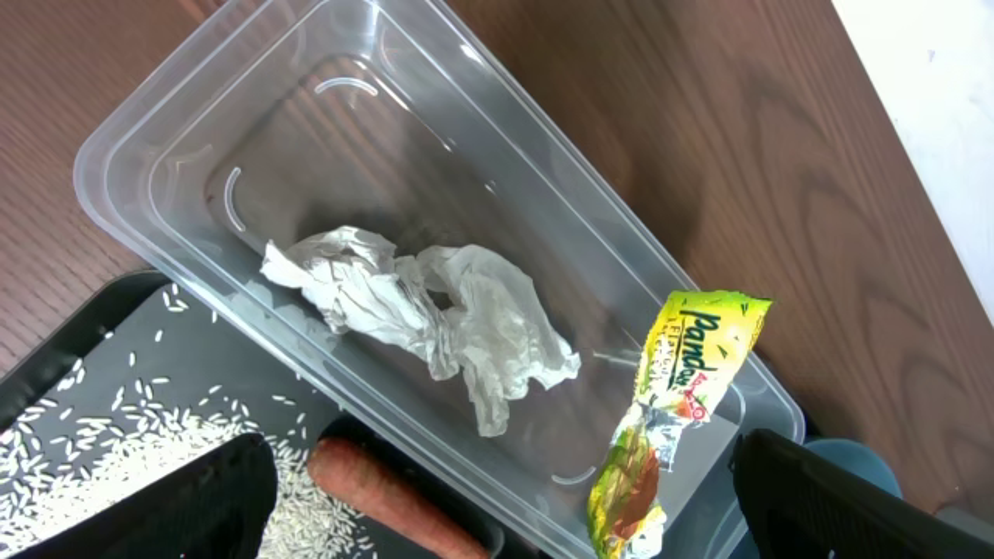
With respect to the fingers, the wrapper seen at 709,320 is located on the right.
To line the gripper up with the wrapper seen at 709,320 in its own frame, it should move 95 millimetres to the right and 45 millimetres down.
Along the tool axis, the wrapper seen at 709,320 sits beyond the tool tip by 127 millimetres.
